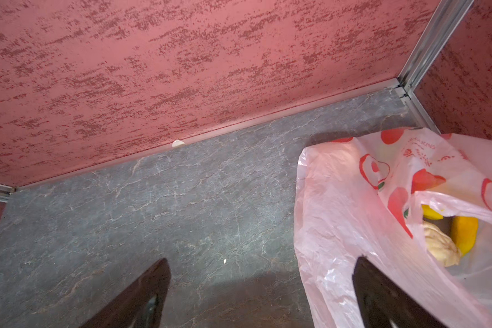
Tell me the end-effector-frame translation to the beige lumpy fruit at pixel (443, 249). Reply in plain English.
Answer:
In the end effector's own frame, reaching the beige lumpy fruit at pixel (443, 249) takes a move of 10.4 in right, 5.3 in down and 4.8 in forward.
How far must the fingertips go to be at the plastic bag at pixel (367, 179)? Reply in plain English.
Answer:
From the end effector fingertips to the plastic bag at pixel (367, 179) it is 11.1 in.
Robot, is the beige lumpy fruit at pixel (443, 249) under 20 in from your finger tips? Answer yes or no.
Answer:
yes
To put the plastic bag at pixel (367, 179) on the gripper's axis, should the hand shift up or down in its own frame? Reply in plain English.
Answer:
To aim directly at the plastic bag at pixel (367, 179), the end effector must shift, in its own frame, down.
